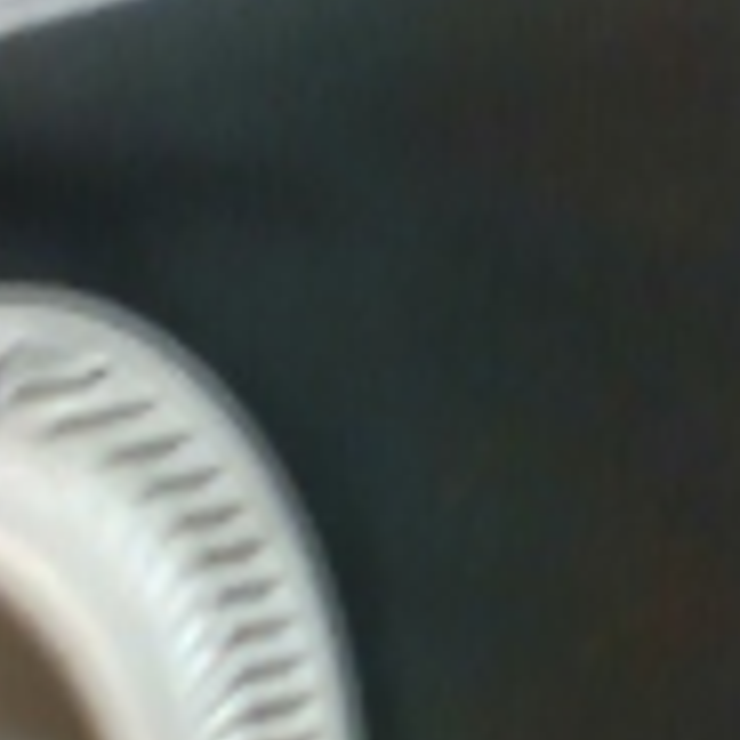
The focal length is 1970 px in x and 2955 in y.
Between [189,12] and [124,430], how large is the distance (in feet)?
0.21

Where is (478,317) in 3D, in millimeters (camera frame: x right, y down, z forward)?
(24, -8, 434)

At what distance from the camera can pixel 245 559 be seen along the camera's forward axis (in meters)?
0.41

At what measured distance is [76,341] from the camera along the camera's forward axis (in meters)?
0.42

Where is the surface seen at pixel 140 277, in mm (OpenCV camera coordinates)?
(-50, -13, 436)

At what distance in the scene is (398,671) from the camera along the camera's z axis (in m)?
0.44

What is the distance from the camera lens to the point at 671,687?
0.43 meters

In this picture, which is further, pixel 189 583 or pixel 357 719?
pixel 357 719

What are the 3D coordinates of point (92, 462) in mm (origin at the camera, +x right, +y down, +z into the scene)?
(-57, 13, 410)

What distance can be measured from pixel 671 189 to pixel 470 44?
0.05 metres

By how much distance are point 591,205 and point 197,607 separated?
104 mm

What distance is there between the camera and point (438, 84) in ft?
1.42

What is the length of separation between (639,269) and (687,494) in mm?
35

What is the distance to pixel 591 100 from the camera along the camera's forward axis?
0.43 m

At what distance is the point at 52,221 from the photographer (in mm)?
436

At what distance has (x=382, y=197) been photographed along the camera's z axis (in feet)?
1.43

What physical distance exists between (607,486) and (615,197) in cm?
4.2

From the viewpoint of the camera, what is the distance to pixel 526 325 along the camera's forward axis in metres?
0.43
